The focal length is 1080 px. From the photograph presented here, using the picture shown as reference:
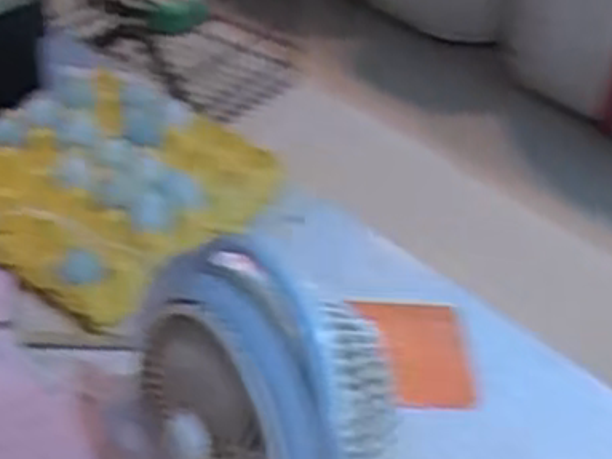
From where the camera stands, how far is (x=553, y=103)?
2726 mm

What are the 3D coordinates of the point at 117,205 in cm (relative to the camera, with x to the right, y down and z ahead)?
(-17.6, -2.2, 100.4)

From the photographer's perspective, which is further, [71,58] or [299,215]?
[71,58]

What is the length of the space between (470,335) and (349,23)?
191.5cm

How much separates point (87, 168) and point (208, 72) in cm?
91.9

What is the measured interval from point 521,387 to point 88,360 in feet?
1.28

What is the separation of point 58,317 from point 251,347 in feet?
1.09

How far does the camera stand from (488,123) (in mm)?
2547

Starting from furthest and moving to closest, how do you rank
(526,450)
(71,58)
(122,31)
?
(122,31) > (71,58) > (526,450)

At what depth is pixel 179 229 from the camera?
1025mm

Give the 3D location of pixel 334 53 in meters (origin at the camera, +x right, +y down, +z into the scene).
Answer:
(0.072, -0.445, 2.745)

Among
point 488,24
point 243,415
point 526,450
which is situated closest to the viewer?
point 243,415

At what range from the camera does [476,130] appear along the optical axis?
253.2cm

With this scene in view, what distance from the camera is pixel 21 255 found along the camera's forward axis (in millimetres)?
995

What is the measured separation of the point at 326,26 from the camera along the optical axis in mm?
2787

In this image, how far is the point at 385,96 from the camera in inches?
107.37

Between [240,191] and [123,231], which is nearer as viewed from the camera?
[123,231]

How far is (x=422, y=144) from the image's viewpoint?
2514 millimetres

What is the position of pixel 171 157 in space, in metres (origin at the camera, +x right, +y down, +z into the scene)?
(-0.136, -0.073, 1.092)

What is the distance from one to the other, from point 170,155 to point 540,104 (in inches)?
70.31

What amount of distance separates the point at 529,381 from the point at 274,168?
0.33 m

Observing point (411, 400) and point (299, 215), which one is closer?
point (411, 400)

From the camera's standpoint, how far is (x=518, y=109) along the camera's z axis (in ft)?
8.75
